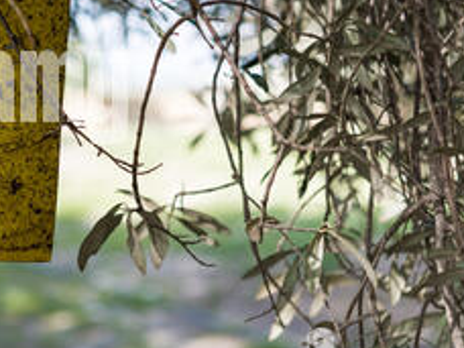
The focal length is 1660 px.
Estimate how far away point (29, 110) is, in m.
1.240
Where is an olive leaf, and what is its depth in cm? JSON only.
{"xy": [98, 235], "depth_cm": 125.2}
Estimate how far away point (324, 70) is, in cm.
124.6
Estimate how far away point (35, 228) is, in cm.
125.3
